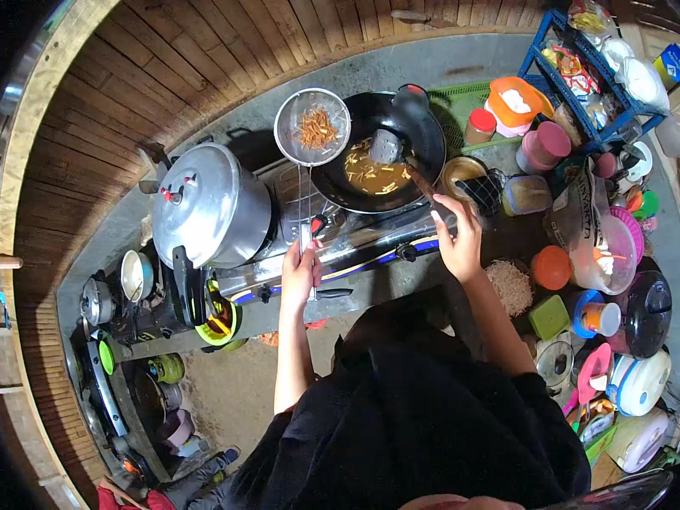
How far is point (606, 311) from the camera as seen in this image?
367 millimetres

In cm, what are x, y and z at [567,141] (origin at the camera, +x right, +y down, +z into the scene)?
(61.9, -33.1, 46.4)

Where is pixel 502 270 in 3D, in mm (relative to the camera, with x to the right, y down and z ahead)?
(440, 40, 612)

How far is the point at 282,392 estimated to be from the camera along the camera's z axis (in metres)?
0.390

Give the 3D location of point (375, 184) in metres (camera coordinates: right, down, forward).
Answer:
(0.083, -0.171, 0.613)

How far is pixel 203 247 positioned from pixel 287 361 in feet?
0.962

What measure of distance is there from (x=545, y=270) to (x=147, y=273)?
1306mm

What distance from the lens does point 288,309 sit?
0.394m

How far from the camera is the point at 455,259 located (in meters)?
0.360

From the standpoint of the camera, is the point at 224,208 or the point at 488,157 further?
the point at 488,157

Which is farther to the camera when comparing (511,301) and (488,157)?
(488,157)

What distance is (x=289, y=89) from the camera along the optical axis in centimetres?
60.5

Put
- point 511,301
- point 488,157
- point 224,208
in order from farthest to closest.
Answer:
point 488,157, point 511,301, point 224,208

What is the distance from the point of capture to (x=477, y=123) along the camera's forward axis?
61.4 cm

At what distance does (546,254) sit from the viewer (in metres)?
0.562

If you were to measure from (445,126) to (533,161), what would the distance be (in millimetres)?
305

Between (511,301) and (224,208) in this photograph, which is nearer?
(224,208)

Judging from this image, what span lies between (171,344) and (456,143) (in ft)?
4.391

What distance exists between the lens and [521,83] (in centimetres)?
51.8

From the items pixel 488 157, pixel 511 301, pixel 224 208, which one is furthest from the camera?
pixel 488 157

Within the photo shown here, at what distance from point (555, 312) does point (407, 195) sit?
53.2 cm

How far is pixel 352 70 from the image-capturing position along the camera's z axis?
582 millimetres

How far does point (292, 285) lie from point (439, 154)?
410mm
